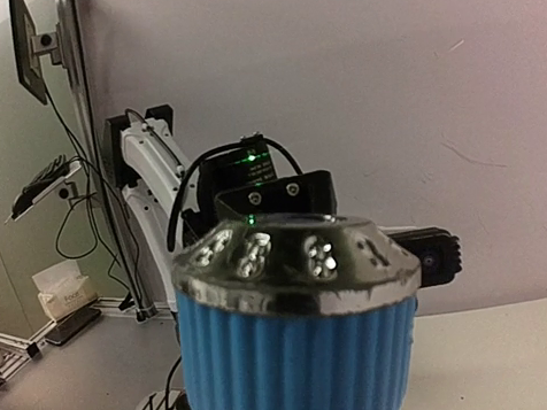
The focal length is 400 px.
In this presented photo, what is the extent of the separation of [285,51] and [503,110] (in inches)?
14.37

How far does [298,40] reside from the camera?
59.3 centimetres

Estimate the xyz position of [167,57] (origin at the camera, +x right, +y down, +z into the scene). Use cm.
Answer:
(-19.3, -26.2, 66.1)

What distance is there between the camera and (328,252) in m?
0.057

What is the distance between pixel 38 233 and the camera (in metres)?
1.432

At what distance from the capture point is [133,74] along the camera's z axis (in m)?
0.689

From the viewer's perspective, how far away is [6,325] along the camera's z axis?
1.743 metres

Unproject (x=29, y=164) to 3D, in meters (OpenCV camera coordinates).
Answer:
(-0.948, -0.144, 1.335)

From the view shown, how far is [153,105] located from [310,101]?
0.294 meters

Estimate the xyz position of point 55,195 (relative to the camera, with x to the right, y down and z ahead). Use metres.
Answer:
(-0.551, -0.018, 0.902)

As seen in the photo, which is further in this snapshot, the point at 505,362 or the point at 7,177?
the point at 7,177

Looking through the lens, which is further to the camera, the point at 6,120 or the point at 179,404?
the point at 6,120

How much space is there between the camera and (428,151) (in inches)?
23.38

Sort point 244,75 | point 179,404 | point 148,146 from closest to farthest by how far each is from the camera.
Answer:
point 148,146, point 179,404, point 244,75

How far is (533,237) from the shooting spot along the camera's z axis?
1.913 ft

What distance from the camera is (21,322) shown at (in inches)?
66.23

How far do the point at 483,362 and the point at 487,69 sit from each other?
45.0 centimetres

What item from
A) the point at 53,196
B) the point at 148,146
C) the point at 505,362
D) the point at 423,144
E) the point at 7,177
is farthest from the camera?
the point at 7,177

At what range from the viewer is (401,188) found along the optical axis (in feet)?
2.049

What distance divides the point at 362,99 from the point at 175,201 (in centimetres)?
35.5

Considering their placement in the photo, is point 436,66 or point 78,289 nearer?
point 436,66

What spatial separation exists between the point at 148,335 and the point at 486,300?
2.180ft

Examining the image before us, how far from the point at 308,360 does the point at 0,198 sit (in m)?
1.833
